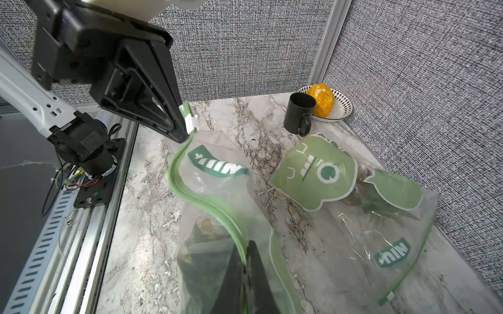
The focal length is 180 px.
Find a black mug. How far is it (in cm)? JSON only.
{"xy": [296, 122], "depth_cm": 56.0}
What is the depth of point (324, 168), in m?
0.382
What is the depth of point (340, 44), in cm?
67.7
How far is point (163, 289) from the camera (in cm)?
31.5
